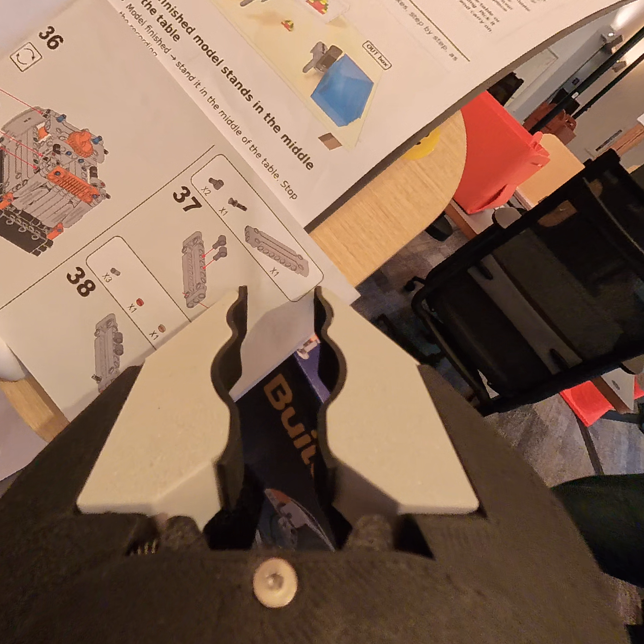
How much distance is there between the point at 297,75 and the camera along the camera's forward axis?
6.50 inches

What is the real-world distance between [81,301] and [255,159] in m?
0.096

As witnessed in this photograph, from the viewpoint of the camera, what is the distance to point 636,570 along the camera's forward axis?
0.999m

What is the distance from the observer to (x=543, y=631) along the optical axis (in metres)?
0.051

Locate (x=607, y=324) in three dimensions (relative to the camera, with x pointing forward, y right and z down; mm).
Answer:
(1050, 724, 9)

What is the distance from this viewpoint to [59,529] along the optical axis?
5.4 centimetres

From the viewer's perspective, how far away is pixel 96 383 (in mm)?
141

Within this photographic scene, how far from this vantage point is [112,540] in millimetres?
54

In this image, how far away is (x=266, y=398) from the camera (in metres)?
0.183

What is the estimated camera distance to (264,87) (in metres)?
0.163

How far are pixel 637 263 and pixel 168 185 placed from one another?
107.8 centimetres

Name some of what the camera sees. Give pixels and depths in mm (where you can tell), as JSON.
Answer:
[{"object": "dark lettered box", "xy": [287, 412], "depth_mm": 174}, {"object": "black mesh chair", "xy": [579, 292]}, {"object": "orange bin", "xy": [493, 153], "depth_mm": 1340}]

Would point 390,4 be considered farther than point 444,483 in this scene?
Yes

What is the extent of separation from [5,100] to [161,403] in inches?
6.60

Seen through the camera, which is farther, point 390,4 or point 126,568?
point 390,4

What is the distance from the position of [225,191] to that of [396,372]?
10.8 centimetres

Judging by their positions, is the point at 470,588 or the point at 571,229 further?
the point at 571,229

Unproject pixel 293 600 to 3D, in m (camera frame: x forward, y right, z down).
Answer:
(0.048, -0.004, 0.037)
